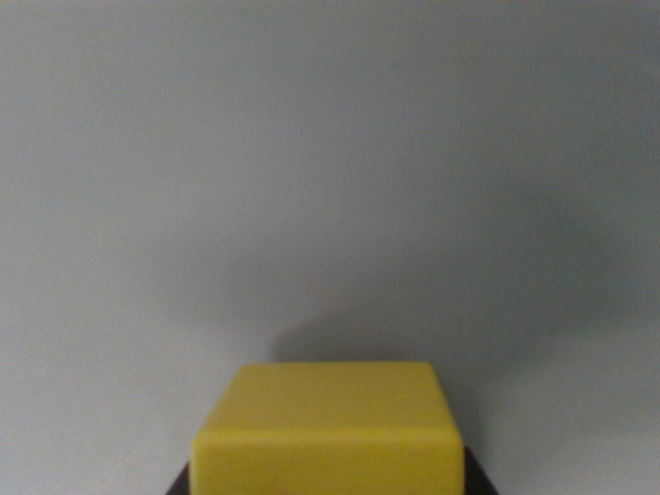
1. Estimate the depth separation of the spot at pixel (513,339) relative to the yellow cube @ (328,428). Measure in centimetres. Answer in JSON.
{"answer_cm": 3.6}
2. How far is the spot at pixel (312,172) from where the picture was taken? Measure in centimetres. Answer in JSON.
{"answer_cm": 14.2}
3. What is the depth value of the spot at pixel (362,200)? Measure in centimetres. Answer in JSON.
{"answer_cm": 14.1}
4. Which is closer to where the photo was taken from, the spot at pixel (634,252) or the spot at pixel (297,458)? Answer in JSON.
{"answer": "spot at pixel (297,458)"}
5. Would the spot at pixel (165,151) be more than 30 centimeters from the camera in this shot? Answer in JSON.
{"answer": false}
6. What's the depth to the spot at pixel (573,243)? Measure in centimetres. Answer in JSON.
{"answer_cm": 13.9}
